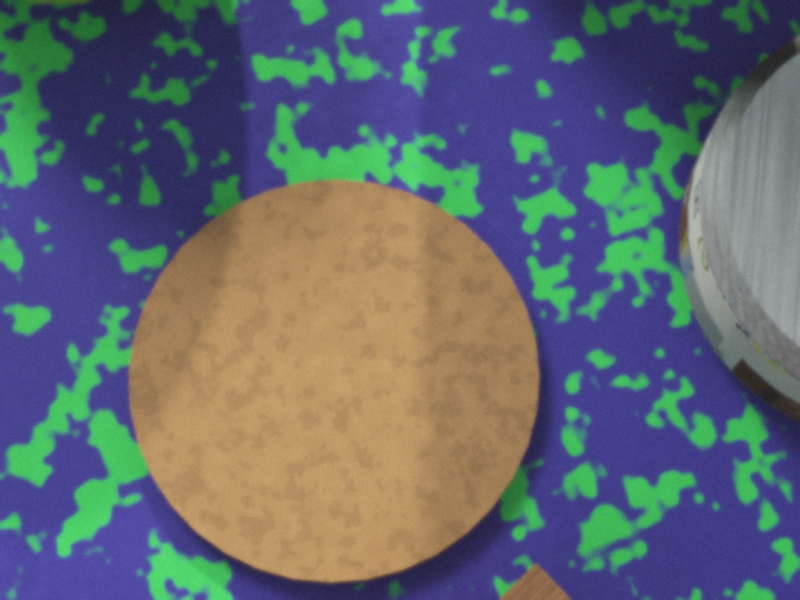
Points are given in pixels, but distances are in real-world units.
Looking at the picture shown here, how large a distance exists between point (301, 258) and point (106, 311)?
43 millimetres

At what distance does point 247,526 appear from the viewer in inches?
13.72

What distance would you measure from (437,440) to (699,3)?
116 mm

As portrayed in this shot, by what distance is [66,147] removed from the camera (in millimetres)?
373

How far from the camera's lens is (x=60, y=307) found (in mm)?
364

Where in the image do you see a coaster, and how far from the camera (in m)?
(334, 381), 0.356 m

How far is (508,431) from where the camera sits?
35.3 centimetres

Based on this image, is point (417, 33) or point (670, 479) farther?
point (417, 33)

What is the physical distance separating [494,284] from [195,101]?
0.079 m

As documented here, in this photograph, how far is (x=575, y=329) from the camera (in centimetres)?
36.3

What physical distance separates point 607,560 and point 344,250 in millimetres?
85

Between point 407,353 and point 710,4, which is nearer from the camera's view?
point 407,353

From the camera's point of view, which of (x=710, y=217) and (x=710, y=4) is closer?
(x=710, y=217)

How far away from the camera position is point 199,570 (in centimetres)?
35.0

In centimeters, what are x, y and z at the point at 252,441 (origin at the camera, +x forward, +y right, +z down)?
(35.3, -3.1, 2.9)

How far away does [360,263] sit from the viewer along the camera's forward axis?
14.27 inches

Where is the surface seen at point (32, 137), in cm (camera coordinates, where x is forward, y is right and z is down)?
(37.4, -8.1, -3.6)

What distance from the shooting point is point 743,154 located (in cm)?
33.5
